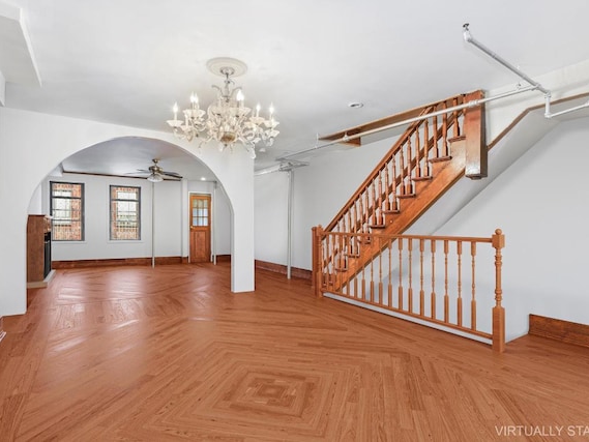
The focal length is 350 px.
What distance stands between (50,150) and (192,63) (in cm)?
277

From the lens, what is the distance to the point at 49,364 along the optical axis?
283cm

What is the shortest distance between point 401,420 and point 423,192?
2735 mm

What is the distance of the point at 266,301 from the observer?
5147 mm

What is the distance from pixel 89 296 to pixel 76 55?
3993 millimetres

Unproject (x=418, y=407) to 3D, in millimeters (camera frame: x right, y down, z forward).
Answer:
(780, 1168, 2168)

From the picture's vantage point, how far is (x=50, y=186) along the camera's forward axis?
30.2 ft

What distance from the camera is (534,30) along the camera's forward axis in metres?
2.54

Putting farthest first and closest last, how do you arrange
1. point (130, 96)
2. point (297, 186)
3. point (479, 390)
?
point (297, 186) > point (130, 96) > point (479, 390)

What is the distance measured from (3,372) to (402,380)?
120 inches

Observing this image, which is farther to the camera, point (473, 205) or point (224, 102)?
point (473, 205)

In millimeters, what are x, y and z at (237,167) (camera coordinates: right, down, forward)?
(-973, -923, 5942)

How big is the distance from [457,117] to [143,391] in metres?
3.94

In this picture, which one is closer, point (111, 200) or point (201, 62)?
point (201, 62)

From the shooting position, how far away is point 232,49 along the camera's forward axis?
111 inches

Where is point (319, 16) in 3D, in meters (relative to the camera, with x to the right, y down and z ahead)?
(0.17, -1.41, 2.38)

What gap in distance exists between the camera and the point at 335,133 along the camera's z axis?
541 cm

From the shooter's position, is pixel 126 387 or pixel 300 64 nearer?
pixel 126 387

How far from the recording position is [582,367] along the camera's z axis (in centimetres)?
282

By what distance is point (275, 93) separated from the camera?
3774 mm

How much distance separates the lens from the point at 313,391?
2.38 m

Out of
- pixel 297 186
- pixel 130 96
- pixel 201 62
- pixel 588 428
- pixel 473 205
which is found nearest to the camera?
pixel 588 428

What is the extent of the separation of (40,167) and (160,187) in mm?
5945
